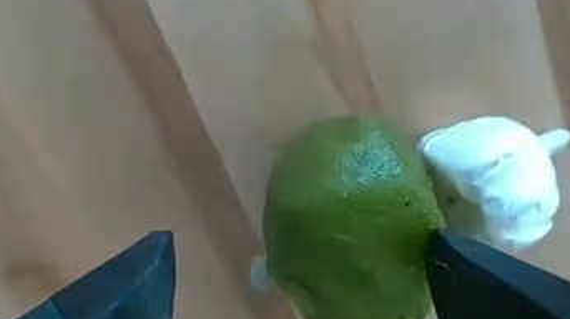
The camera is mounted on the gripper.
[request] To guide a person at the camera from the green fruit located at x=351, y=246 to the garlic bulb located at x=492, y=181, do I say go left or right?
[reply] Right.
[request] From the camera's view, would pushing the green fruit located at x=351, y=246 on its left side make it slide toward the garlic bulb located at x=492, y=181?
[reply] Yes.
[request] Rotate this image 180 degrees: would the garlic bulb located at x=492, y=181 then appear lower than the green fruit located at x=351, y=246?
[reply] Yes.
